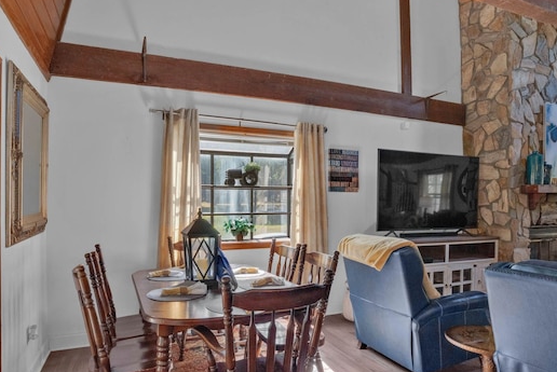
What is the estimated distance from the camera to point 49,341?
3064 mm

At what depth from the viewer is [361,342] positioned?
3228mm

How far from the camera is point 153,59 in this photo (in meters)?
3.55

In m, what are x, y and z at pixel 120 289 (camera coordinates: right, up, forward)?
(-1.50, -0.98, 3.38)

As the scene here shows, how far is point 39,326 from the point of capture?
112 inches

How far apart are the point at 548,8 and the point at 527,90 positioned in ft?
8.22

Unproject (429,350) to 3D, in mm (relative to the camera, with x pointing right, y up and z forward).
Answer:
(1057, -1164, 2589)

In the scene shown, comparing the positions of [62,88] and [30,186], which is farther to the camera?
[62,88]

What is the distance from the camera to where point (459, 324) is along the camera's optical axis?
2677 millimetres

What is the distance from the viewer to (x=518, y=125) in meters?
4.89

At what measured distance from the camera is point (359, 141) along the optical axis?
4581mm

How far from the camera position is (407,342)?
2.65 m

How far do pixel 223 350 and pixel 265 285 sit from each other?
0.70 meters

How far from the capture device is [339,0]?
4.60m

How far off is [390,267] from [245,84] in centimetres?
242

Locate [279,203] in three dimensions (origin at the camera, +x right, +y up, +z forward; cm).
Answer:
(0, -21, 441)

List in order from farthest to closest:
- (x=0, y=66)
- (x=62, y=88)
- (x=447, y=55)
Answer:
(x=447, y=55) → (x=62, y=88) → (x=0, y=66)

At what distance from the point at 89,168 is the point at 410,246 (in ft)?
9.17

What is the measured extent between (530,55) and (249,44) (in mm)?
3753

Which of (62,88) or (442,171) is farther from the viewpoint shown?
(442,171)

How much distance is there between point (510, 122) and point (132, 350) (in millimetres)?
4999

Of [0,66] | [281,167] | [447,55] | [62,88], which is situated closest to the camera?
[0,66]
